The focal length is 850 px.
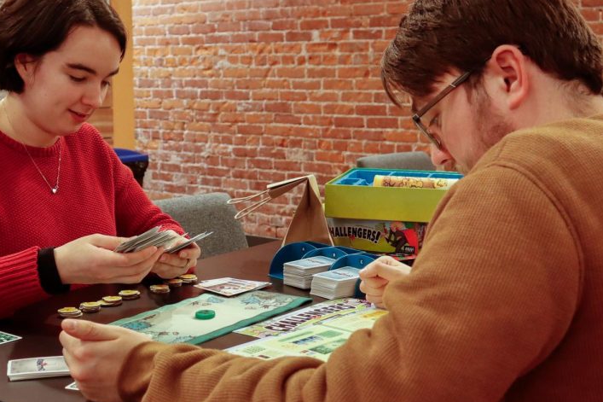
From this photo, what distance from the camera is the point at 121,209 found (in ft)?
7.43

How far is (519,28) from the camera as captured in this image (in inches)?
43.2

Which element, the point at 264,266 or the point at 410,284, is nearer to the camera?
the point at 410,284

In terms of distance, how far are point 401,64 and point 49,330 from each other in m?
0.77

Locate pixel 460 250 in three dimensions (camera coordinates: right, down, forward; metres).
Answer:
(0.16, 0.05, 0.87)

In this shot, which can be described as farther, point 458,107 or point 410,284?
point 458,107

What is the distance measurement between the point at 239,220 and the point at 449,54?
5.69 ft

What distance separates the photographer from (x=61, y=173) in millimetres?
1992

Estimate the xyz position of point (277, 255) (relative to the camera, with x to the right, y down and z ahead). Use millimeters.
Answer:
(-54, 123, 1908)

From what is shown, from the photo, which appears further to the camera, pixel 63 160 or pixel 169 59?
pixel 169 59

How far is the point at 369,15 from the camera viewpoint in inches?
230

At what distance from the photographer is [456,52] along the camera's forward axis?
1.11 m

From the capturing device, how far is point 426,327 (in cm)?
85

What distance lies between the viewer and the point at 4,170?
1840mm

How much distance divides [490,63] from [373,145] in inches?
189

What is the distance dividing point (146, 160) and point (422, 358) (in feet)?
12.2

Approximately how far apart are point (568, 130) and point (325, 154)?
5171 mm

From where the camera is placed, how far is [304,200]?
2.09 metres

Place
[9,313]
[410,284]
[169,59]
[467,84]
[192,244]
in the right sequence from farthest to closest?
1. [169,59]
2. [192,244]
3. [9,313]
4. [467,84]
5. [410,284]

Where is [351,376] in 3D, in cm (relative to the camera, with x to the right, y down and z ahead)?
(5, 18, 88)

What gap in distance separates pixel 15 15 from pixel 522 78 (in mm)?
1214

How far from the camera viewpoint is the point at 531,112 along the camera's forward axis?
1.11 metres

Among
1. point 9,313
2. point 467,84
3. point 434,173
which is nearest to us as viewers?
point 467,84
